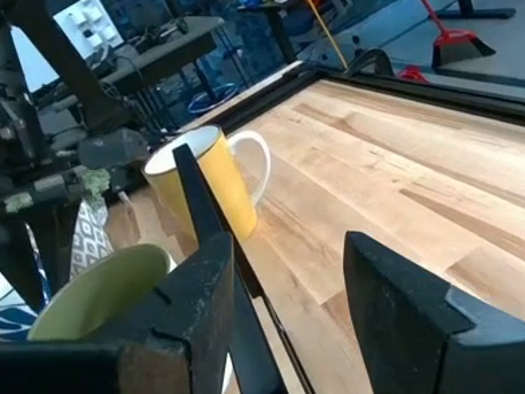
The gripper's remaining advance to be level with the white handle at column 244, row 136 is 0.356 m.
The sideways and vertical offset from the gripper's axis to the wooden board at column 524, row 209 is 0.209 m to the right and 0.091 m down.
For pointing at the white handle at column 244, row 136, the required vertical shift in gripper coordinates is down.
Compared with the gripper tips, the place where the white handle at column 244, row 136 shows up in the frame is higher.
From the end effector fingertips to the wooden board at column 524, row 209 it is 0.316 m.
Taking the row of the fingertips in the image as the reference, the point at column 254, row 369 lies below it.
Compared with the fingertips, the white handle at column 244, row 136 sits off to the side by 0.019 m to the left.
